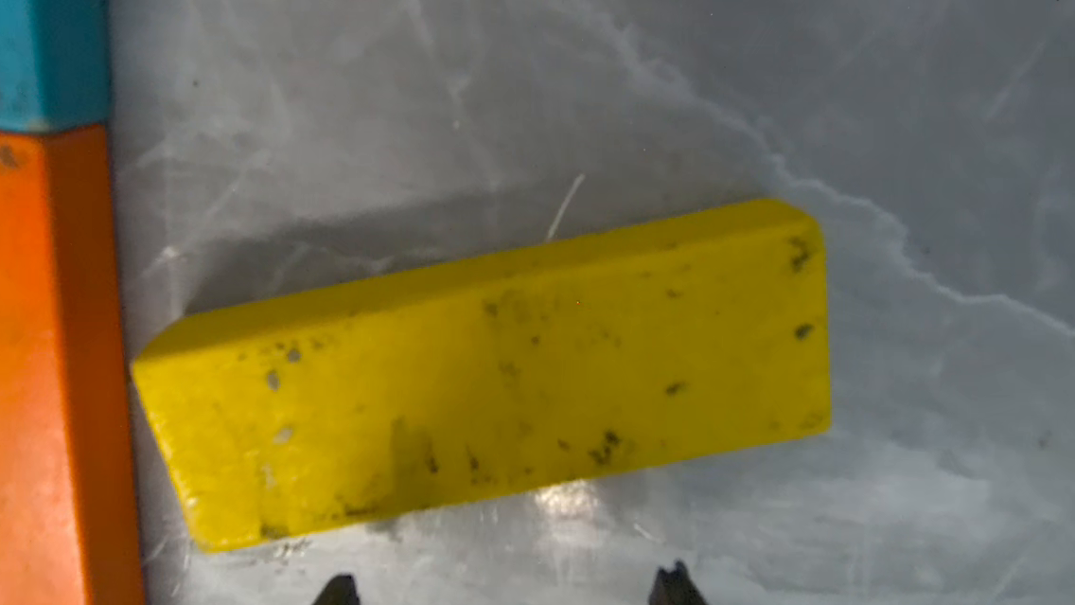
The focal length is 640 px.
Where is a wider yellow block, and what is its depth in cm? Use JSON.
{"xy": [622, 349], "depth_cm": 8.4}
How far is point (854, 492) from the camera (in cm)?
11.0
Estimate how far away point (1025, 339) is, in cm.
10.3
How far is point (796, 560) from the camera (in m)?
0.11
